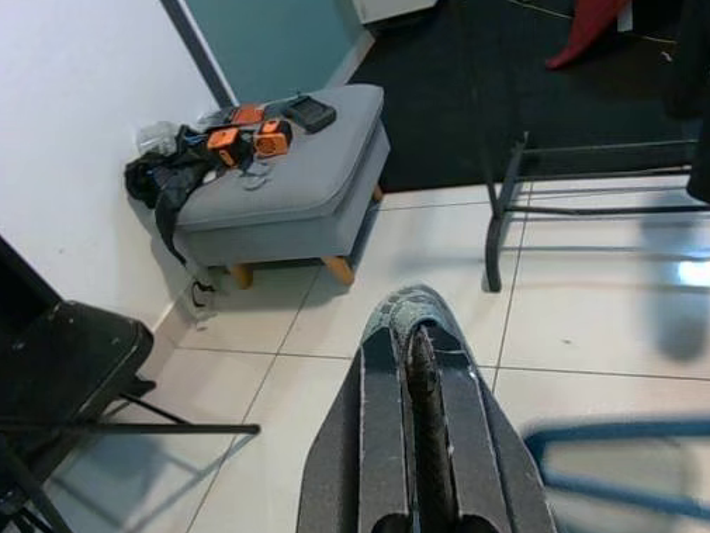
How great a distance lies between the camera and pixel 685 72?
0.92 m

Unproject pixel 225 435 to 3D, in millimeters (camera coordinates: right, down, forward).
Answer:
(-273, 356, 1211)

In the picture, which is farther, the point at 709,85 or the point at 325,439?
the point at 709,85

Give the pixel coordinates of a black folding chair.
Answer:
(58, 353)

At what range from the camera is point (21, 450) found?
89.6cm

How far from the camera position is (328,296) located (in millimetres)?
1415

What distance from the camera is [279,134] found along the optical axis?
1.27 m

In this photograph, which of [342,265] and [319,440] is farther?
[342,265]

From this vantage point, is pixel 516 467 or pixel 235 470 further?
pixel 235 470

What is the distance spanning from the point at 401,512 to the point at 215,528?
1.14m

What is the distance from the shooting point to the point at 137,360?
3.182ft

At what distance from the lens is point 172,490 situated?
1.16m

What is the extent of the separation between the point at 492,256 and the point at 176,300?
79.6cm

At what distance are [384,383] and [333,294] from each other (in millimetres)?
1335

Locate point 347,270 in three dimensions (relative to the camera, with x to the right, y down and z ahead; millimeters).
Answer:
(-17, 10, 1397)

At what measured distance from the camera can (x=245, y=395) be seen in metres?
1.27

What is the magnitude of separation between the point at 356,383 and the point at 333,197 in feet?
3.69

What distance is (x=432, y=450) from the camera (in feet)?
0.24
